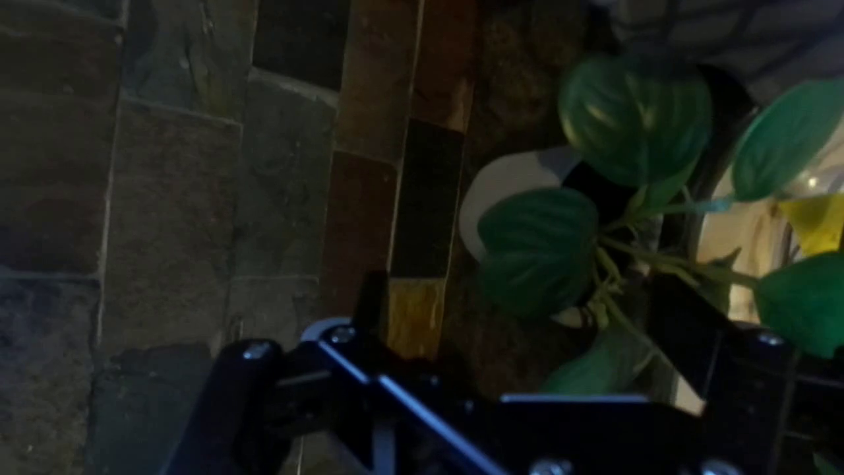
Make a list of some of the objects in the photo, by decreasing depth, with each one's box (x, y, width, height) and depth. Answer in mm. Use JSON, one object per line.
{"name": "yellow object", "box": [386, 278, 60, 82], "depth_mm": 310}
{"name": "yellow object", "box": [778, 193, 66, 64], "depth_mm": 228}
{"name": "white pot", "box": [458, 146, 122, 115], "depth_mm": 216}
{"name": "green leafy plant", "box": [478, 56, 366, 338], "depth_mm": 157}

